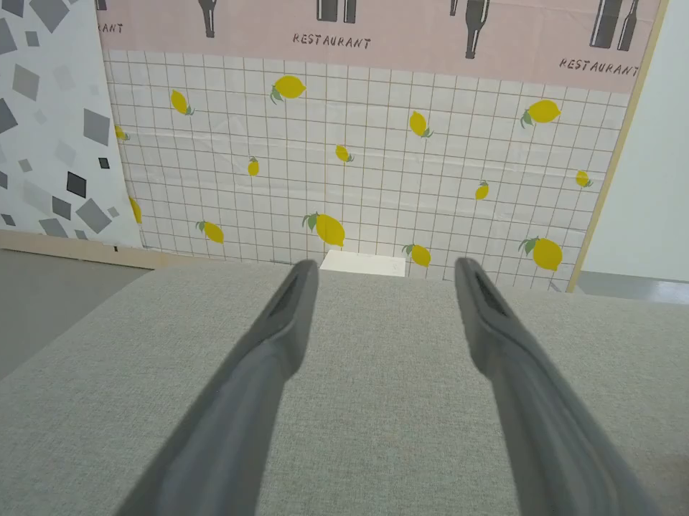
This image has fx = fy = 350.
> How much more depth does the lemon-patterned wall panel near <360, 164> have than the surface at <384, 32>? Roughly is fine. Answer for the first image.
Roughly 0.14 m
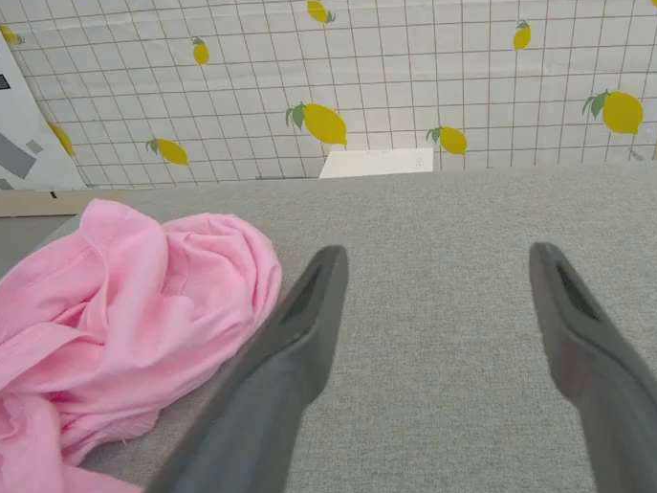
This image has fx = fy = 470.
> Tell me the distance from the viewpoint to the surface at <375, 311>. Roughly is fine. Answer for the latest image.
Roughly 0.29 m
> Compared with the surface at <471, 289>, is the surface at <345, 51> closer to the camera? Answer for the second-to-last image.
No
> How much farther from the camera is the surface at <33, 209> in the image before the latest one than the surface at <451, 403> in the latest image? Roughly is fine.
0.87 m
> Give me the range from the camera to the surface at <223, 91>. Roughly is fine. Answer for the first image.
Roughly 0.84 m
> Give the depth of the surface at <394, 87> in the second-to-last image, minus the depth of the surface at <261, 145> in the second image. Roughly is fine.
-0.23 m
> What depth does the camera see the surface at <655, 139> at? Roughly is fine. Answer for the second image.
Roughly 0.80 m
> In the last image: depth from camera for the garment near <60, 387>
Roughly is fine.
Roughly 0.23 m
